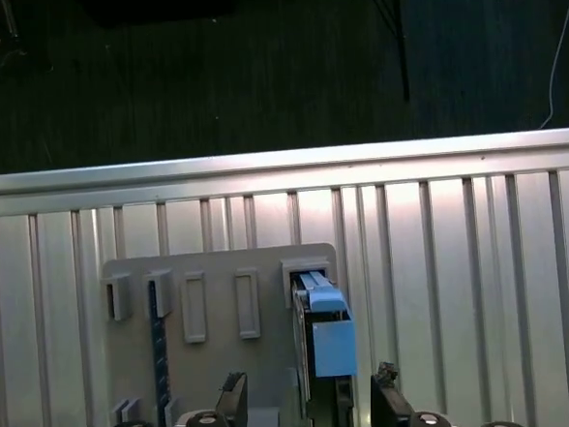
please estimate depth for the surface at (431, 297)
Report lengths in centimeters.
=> About 34.0 cm.
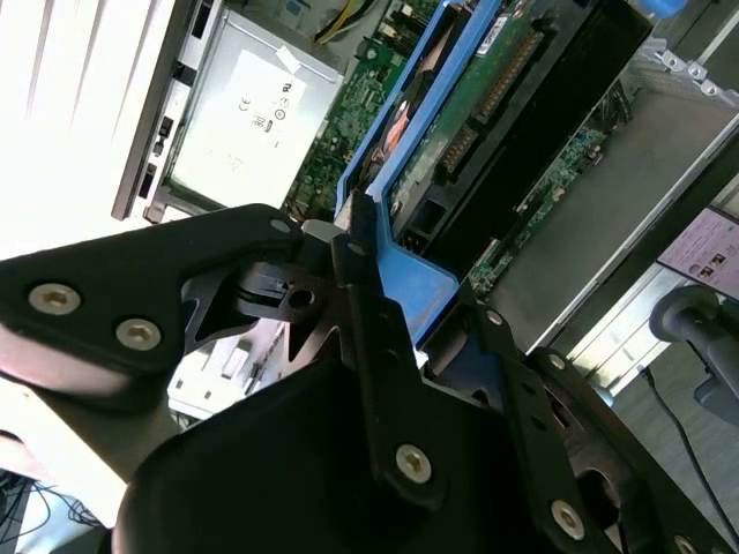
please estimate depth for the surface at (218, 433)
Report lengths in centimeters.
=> About 6.2 cm.
